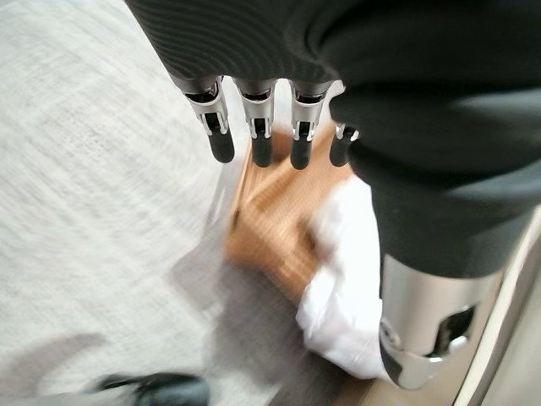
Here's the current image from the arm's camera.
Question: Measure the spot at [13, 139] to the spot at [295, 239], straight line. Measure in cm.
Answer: Best guess: 64.1cm.

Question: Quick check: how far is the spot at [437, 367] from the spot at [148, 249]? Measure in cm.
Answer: Looks like 53.7cm.

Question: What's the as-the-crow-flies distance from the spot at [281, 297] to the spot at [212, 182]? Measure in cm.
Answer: I'd say 30.2cm.

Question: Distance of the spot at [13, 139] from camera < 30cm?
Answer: No.

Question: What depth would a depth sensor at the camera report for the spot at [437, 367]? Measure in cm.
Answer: Depth: 7.8cm.

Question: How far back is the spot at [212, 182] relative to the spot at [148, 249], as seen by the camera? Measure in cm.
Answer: The spot at [212, 182] sits 8.6cm further back.

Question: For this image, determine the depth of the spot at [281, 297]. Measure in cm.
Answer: Somewhere near 53.3cm.

